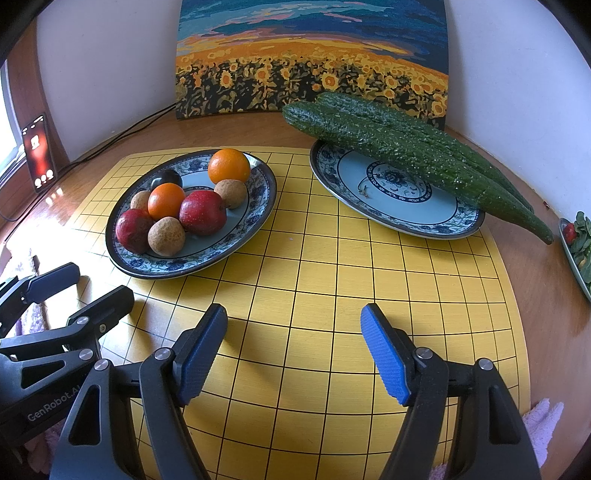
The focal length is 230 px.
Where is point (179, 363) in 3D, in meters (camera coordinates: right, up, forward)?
(-0.039, -0.042, 0.063)

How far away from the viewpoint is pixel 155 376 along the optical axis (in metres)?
0.054

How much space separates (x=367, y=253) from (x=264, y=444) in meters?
0.130

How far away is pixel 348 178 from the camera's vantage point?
195 millimetres

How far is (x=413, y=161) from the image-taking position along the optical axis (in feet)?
0.528

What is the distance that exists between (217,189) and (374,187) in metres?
0.128

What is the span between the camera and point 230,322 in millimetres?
118

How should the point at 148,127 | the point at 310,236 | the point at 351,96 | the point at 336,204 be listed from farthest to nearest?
the point at 148,127, the point at 351,96, the point at 336,204, the point at 310,236

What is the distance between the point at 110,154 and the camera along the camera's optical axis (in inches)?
11.38

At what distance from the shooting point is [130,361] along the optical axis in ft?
0.316

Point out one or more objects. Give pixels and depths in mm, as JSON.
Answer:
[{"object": "fruit plate", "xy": [256, 217], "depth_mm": 157}]

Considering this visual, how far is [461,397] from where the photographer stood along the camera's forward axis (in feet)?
0.171

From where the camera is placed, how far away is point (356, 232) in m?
0.162

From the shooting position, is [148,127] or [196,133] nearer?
[196,133]

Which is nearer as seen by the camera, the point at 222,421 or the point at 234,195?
the point at 222,421

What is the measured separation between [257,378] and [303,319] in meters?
0.041

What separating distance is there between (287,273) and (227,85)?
0.348 metres

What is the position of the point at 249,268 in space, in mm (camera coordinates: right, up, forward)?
(-29, -17, 142)
